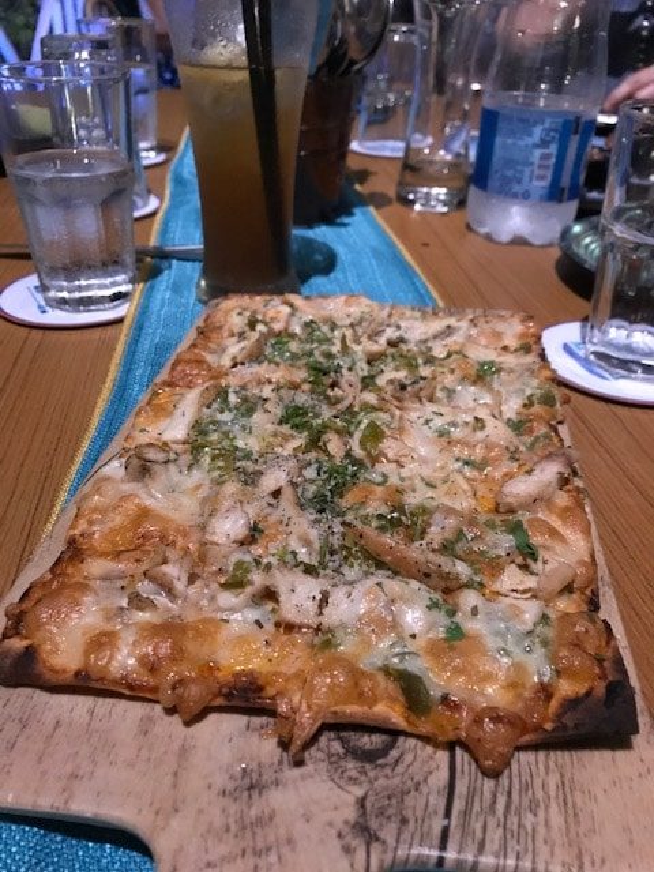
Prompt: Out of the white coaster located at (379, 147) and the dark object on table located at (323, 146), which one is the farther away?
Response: My answer is the white coaster.

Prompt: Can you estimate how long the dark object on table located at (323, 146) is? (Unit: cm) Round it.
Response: It's 12 centimeters long.

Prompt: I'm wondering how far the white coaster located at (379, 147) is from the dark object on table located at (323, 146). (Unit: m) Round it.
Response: Approximately 0.31 meters.

